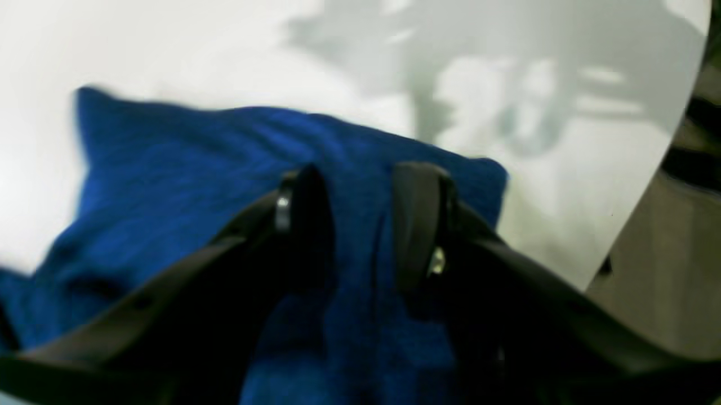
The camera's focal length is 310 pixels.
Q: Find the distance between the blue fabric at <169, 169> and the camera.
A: 15 cm
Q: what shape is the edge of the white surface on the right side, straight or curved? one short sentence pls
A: The white surface's edge on the right is gently curved.
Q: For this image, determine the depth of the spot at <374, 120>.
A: 16 cm
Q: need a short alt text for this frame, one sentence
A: A gripper's dark fingers reach toward a crumpled blue cloth on a white surface.
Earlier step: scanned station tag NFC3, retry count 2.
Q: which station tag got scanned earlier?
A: NFC3
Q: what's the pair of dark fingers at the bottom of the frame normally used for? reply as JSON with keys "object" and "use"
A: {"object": "gripper fingers", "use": "grasping and holding items"}
